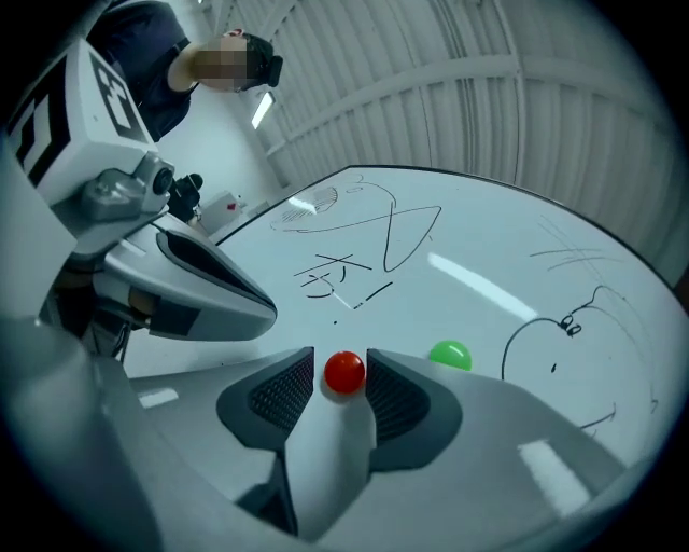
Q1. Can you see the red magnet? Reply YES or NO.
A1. YES

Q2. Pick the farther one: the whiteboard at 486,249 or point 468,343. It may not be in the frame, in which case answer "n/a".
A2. The whiteboard at 486,249

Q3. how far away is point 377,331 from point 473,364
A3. 76 millimetres

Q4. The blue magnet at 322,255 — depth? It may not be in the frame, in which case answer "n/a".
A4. n/a

